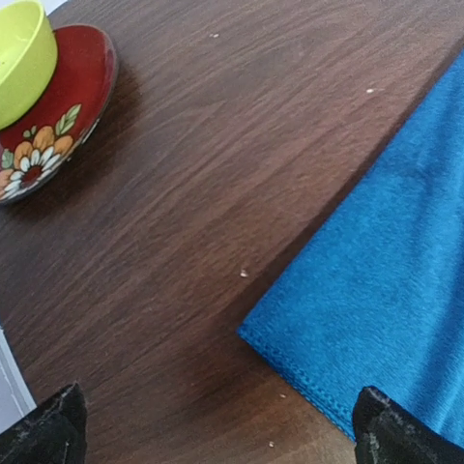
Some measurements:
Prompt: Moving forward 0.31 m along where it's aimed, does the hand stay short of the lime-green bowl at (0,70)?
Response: no

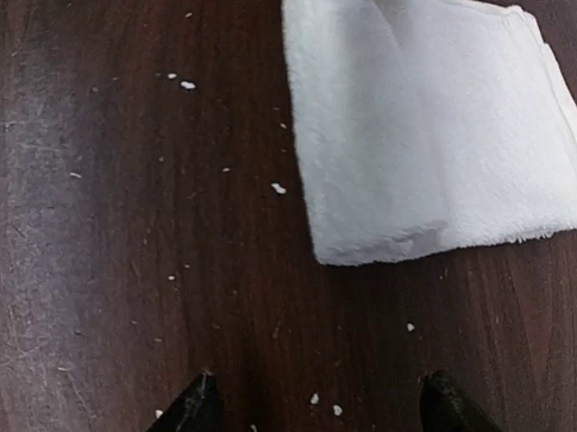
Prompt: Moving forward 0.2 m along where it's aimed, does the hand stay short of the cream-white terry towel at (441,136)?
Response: no

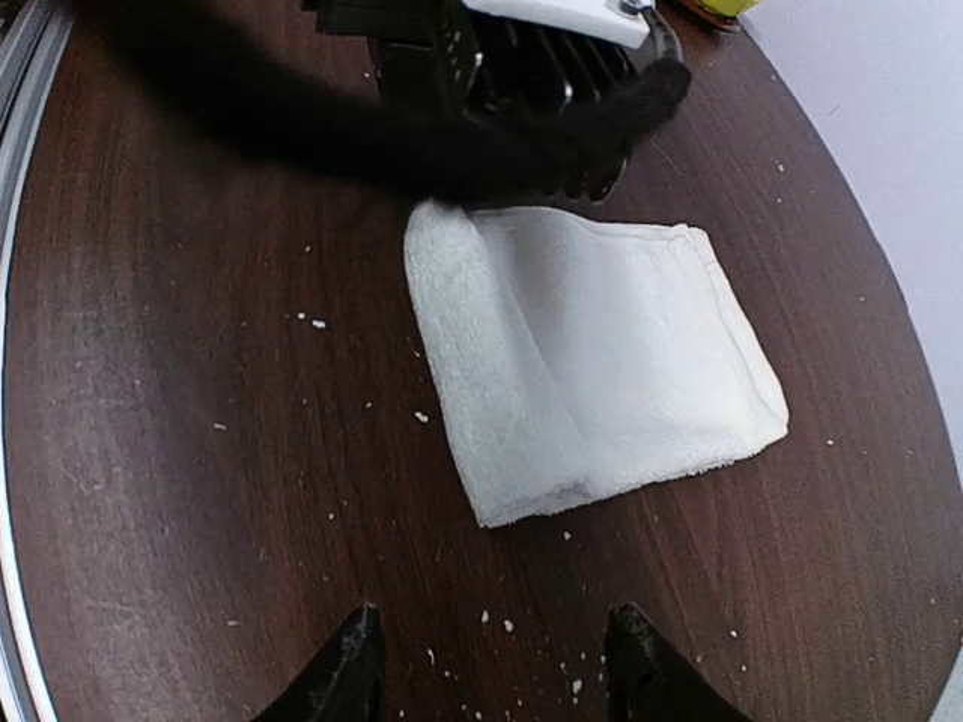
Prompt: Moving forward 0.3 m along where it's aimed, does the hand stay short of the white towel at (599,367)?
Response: no

